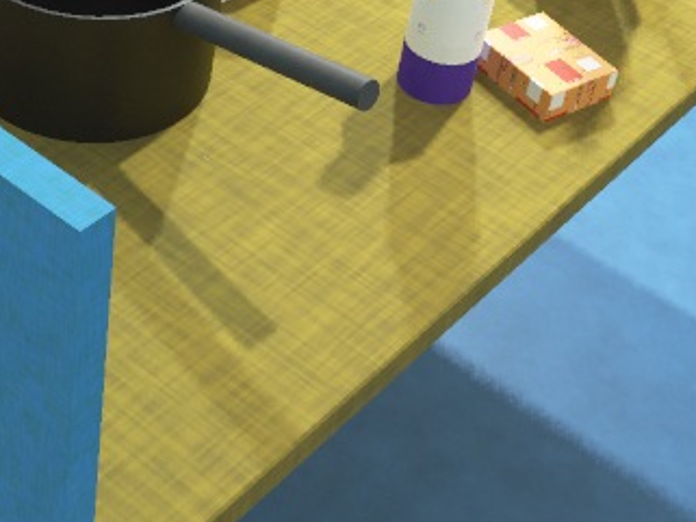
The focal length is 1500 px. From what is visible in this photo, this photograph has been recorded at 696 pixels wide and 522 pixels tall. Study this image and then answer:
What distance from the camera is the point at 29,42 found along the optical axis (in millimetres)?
1033

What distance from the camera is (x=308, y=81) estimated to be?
97.8 centimetres

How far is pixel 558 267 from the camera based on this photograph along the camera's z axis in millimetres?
2088

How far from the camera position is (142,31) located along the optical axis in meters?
1.033

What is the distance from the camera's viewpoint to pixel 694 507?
183.0cm

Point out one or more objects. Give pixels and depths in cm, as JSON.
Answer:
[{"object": "box", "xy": [545, 68], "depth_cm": 119.8}]
